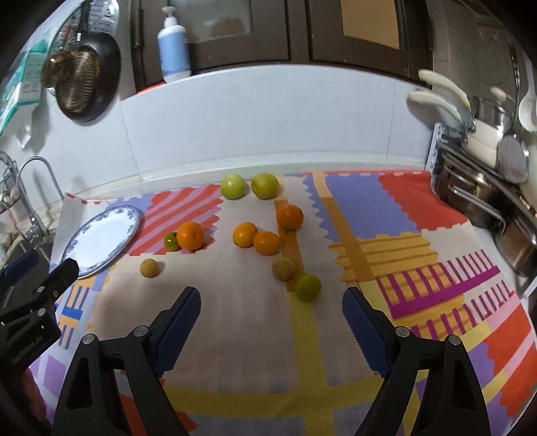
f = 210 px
The camera depth at the tan round fruit at column 284, row 267 is 0.23 metres.
To fit around the green fruit at column 308, row 285, the fingers should spread 0.03 metres.
Along the camera's viewing axis, the blue-and-white patterned plate is 0.33 metres out.
From the image, the width of the tan round fruit at column 284, row 267 is estimated at 0.03 metres.
Seen from the camera, the green fruit at column 308, row 285 lies at a depth of 0.21 metres.
